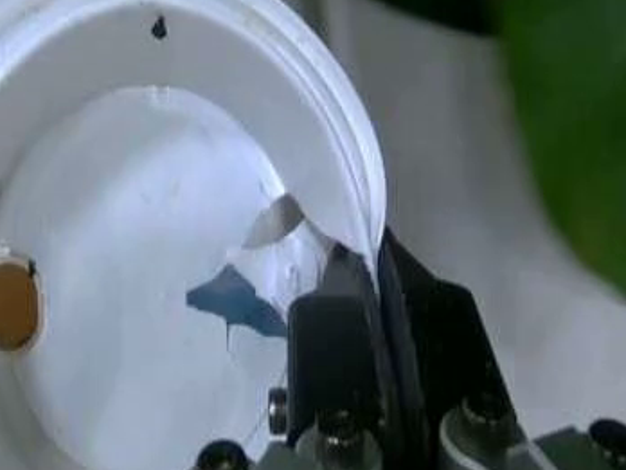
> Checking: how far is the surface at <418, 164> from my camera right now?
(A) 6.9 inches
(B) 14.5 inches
(B)
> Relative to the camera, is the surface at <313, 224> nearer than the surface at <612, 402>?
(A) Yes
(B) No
(A)
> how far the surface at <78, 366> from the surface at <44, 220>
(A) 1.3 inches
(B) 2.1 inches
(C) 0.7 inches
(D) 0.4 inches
(A)
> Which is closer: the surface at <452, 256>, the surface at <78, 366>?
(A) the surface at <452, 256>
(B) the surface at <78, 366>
(B)
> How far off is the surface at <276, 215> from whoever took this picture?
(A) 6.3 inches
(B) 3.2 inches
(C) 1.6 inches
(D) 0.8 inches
(A)
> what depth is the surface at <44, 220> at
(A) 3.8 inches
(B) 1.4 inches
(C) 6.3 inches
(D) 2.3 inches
(C)
